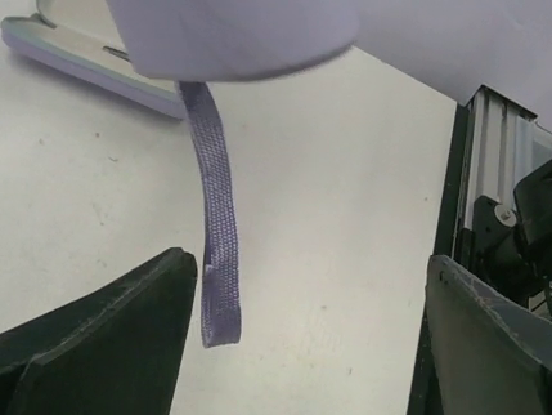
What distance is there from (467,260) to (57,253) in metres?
0.386

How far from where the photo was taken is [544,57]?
694 mm

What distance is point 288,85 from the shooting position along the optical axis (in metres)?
0.630

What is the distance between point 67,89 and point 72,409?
0.488 m

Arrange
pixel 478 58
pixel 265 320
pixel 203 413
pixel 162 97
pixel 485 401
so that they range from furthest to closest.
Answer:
pixel 478 58 > pixel 162 97 > pixel 265 320 > pixel 203 413 > pixel 485 401

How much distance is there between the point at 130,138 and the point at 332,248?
21.1 centimetres

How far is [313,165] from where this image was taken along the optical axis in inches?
22.58

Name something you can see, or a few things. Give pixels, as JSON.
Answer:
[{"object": "strap", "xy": [215, 232]}]

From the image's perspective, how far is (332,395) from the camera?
44.2 cm

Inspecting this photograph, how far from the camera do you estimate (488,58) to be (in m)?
0.721

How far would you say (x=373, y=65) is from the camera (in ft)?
2.324

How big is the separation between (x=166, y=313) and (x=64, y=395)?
47mm

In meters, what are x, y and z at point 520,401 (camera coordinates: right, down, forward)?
(0.033, 0.026, 0.073)

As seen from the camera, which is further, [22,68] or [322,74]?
[322,74]

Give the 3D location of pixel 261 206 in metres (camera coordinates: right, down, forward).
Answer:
(-0.012, -0.001, 0.523)

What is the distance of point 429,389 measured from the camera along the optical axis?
1.547 ft

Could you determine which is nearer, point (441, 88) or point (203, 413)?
point (203, 413)

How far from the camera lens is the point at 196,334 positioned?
43.6 centimetres
